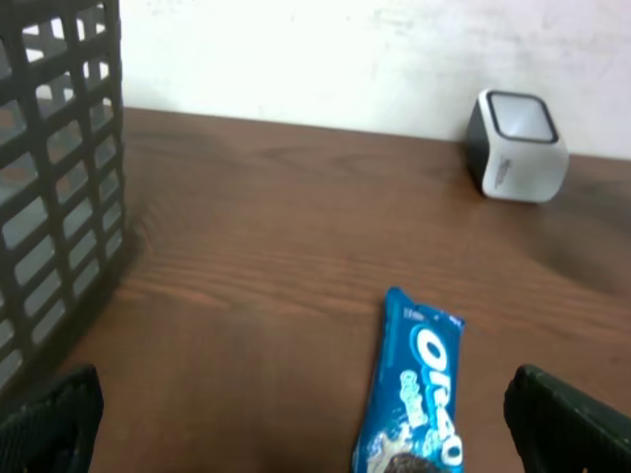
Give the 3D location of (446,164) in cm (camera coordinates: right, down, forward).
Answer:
(16.5, -9.1, 54.7)

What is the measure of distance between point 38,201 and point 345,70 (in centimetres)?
44.7

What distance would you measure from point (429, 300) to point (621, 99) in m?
0.452

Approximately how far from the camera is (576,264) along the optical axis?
0.408m

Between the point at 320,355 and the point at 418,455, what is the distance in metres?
0.092

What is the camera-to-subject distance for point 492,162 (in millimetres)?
467

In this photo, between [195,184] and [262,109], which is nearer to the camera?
[195,184]

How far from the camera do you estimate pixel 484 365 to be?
302mm

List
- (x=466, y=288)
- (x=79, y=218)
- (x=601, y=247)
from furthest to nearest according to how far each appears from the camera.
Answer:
(x=601, y=247)
(x=466, y=288)
(x=79, y=218)

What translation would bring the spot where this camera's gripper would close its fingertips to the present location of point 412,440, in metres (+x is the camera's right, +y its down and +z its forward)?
(0.056, 0.076, 0.135)

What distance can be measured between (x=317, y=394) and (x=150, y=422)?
3.96 inches

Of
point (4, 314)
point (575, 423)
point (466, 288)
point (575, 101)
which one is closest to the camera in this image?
point (575, 423)

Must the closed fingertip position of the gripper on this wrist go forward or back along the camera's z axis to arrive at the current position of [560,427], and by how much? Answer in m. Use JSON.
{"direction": "back", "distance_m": 0.017}

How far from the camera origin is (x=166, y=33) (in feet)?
1.753

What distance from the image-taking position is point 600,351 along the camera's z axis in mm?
325

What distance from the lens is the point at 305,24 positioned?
20.69 inches

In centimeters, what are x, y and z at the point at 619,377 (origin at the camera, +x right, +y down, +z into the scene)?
(21.6, 10.1, 30.8)

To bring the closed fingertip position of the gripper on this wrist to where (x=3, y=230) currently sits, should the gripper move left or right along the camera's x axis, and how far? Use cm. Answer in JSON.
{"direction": "left", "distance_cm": 12.6}

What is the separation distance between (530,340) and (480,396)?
0.074 metres

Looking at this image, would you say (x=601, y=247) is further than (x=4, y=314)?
Yes

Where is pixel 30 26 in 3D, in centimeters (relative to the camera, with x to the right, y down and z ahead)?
(-11.1, -8.2, 16.1)

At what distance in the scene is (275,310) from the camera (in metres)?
0.321

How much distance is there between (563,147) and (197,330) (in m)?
0.421

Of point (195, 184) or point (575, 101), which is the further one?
point (575, 101)

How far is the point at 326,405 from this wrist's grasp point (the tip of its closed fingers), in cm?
18.4

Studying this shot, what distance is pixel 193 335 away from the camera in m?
0.295

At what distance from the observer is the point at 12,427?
0.069 m
